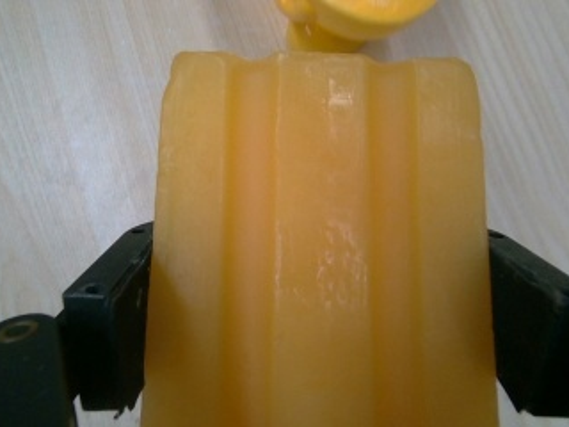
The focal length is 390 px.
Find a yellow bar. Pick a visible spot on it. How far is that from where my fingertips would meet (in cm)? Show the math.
Where the fingertips would meet: pixel (302, 235), depth ≈ 11.2 cm
Yellow bar: pixel (320, 326), depth ≈ 7.3 cm
Forward = object depth - fingertip depth = 7.3 - 11.2 = -3.9 cm
Right of the fingertips ≈ 0.0 cm
Down from the fingertips ≈ 1.5 cm
Straight-line distance = √(forward² + right² + down²) = √((-3.9)² + 0.0² + 1.5²) = 4.2 cm
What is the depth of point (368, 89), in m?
0.081
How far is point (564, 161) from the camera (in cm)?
17.7
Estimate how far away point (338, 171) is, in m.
0.077
